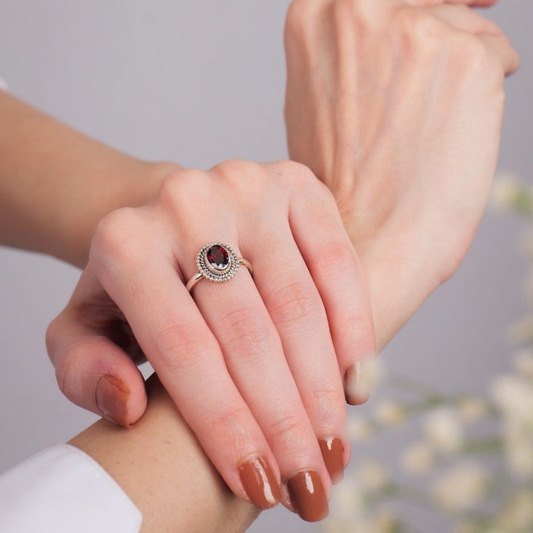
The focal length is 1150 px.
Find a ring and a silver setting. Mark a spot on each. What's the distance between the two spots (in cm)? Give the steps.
Ring: pixel (217, 264), depth ≈ 32.8 cm
Silver setting: pixel (214, 271), depth ≈ 32.7 cm
Difference across the image ≈ 0.2 cm
Depth difference = 32.8 - 32.7 = 0.1 cm
Straight-line distance = √(difference across the image² + depth difference²) = √(0.2² + 0.1²) = 0.2 cm
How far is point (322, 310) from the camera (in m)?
0.335
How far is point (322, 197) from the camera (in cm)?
36.1
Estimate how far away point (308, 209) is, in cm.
35.7
